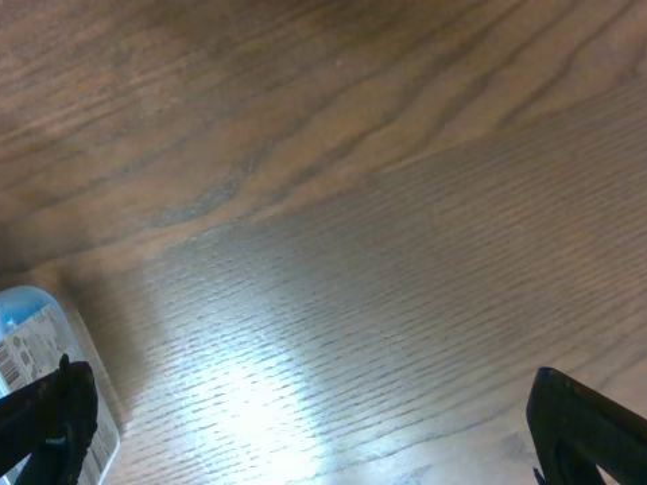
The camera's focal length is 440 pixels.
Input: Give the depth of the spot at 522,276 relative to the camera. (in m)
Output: The spot at 522,276 sits about 0.252 metres away.
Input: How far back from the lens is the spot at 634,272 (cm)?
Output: Estimated at 25.7 centimetres.
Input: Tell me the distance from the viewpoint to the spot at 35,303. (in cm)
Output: 20.8 centimetres or so.
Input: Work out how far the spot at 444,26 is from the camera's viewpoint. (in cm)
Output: 22.2 centimetres from the camera.
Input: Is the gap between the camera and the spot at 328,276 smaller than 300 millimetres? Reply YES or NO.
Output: YES
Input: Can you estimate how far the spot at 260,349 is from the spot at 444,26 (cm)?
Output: Close to 19.9 centimetres.
